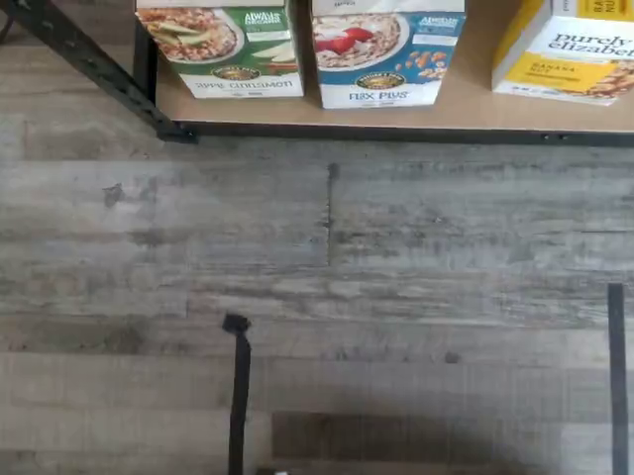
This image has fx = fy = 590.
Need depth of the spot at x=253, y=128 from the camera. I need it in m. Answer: 0.716 m
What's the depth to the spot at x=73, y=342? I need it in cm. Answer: 76.7 cm
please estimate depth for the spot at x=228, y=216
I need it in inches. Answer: 30.1 in
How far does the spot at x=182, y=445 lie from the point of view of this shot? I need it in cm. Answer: 75.2 cm
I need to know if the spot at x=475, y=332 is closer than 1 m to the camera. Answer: Yep
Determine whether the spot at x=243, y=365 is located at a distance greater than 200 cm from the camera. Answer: Nope
